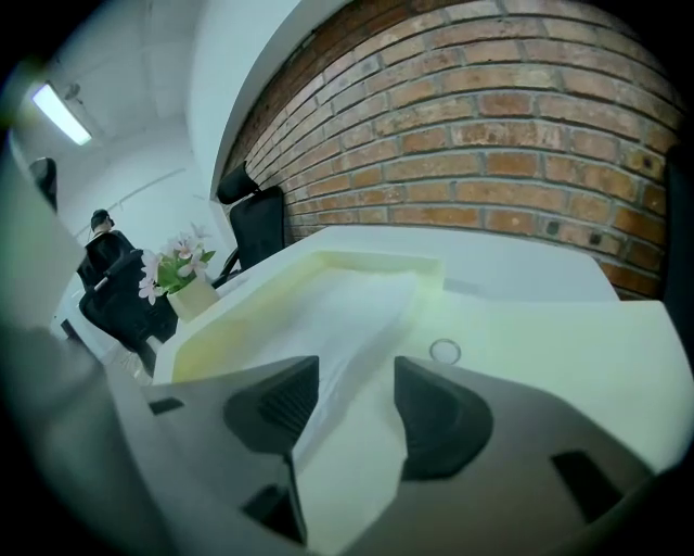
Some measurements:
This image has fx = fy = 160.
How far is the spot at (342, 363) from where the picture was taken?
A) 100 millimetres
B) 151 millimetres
B
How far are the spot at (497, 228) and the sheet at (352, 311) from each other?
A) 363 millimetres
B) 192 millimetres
A
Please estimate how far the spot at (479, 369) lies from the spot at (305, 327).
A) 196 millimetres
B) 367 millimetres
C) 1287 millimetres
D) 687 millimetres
A
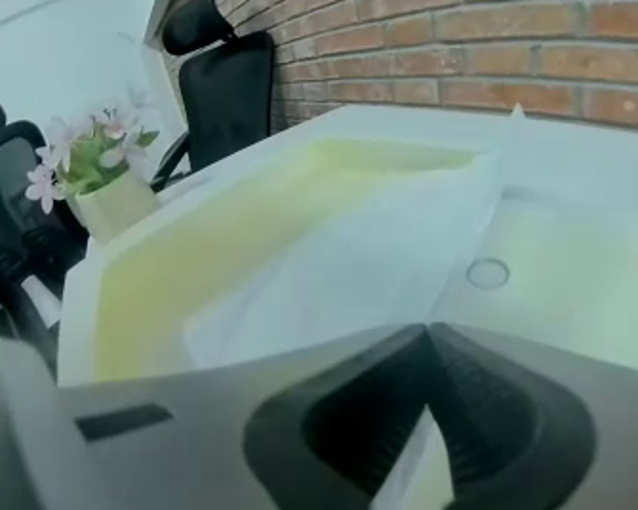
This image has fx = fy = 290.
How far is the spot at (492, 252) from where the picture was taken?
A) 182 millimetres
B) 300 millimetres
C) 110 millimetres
A
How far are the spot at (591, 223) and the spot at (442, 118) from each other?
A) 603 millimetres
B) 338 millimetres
B
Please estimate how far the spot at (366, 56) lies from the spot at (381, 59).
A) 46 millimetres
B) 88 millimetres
A
